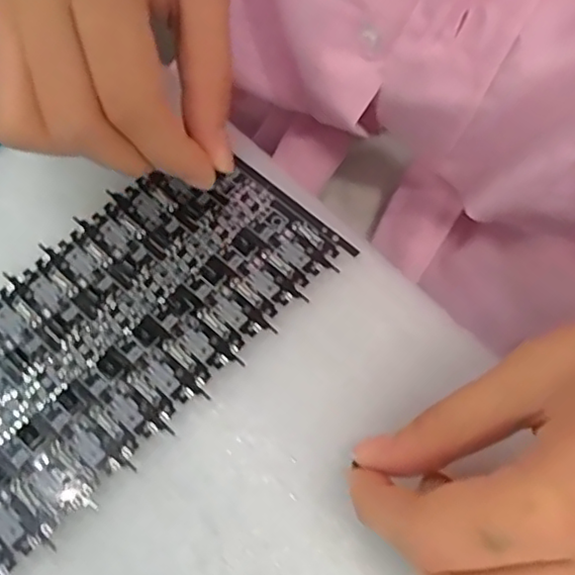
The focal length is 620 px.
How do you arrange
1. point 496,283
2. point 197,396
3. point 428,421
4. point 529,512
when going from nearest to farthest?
1. point 529,512
2. point 428,421
3. point 197,396
4. point 496,283

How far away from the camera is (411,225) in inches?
10.91

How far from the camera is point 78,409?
0.609 ft

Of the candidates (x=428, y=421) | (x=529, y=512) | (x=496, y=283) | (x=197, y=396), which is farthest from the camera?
(x=496, y=283)

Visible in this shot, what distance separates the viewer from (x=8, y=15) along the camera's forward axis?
174mm

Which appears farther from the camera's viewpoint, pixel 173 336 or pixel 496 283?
pixel 496 283

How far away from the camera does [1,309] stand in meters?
0.200

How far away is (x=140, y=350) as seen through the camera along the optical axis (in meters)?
0.197

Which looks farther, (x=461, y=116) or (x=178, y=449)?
(x=461, y=116)

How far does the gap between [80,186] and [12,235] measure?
3.0 cm

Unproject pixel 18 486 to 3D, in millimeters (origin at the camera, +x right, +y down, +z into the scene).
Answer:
(-80, 59, 173)

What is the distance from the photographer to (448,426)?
165 millimetres

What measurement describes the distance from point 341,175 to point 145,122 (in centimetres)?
13.4

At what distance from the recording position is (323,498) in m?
0.182

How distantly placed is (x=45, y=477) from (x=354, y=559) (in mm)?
94

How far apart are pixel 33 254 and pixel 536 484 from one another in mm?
171

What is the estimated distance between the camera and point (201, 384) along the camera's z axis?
0.636 feet

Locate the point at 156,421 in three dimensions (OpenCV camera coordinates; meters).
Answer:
(-0.041, 0.042, 0.187)

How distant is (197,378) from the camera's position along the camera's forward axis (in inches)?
7.65

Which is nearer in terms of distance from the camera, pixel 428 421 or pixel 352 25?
pixel 428 421

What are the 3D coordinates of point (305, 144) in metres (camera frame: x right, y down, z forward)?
(0.007, -0.064, 0.289)

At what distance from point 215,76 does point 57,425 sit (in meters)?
0.122

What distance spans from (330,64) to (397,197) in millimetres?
75
